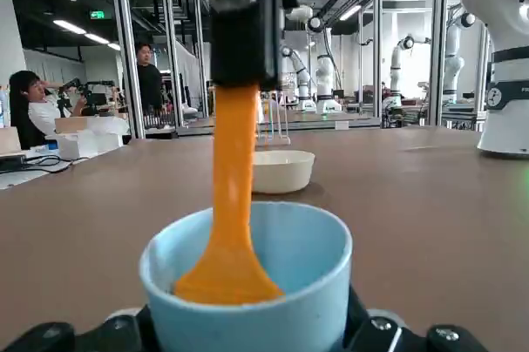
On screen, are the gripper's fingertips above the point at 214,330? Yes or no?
Yes
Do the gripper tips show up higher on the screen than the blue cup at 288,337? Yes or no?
Yes
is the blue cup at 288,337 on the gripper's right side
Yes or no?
Yes
